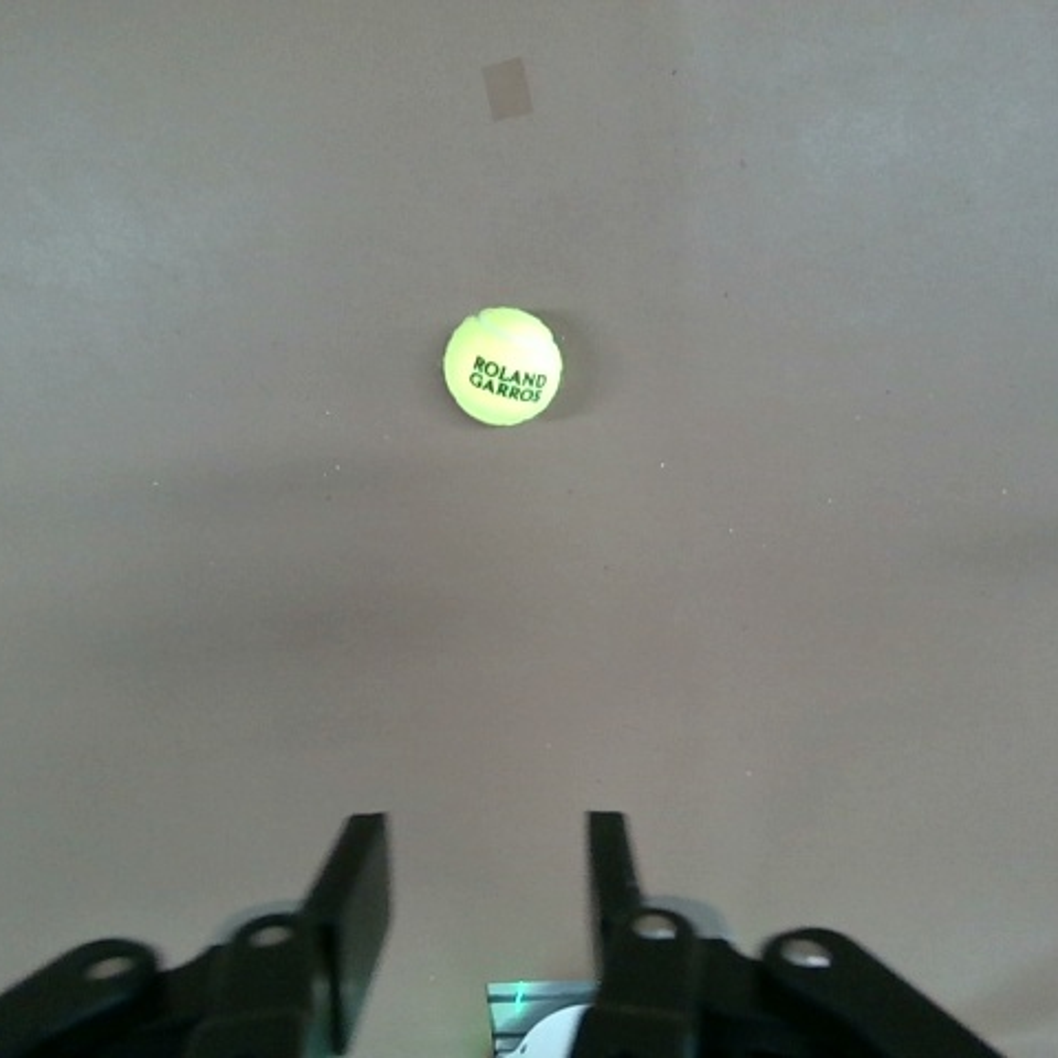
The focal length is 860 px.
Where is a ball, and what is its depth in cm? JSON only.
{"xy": [501, 366], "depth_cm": 47.4}
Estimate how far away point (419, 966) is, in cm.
67.8
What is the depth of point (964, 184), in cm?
49.0
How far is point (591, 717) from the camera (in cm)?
60.4
